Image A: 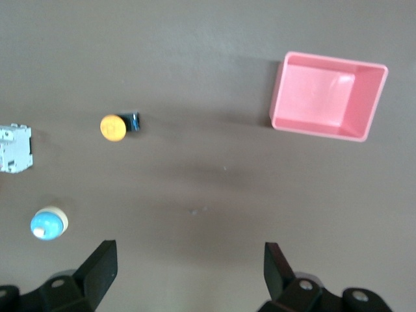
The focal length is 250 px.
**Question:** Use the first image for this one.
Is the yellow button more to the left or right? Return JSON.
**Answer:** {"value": "left"}

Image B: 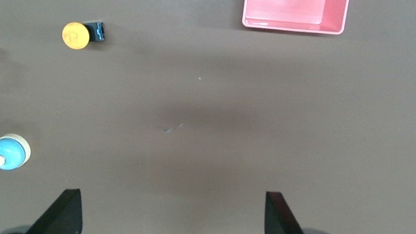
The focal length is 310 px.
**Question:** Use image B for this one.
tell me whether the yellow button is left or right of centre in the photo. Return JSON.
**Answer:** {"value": "left"}

